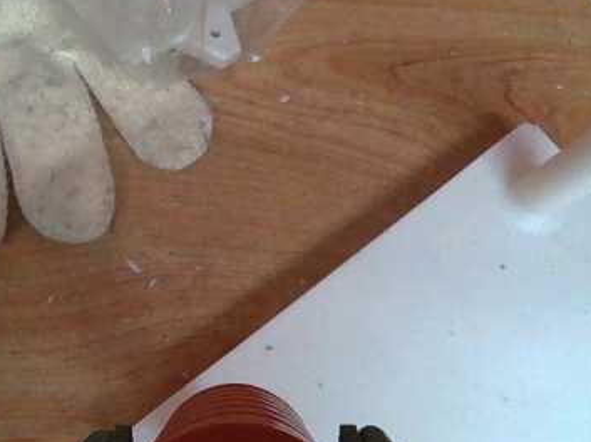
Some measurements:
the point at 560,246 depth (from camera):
201 mm
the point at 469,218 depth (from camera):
199 mm
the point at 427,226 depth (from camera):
195 mm
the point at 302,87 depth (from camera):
219 mm
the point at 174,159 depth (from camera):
198 mm
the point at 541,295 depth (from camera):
195 mm
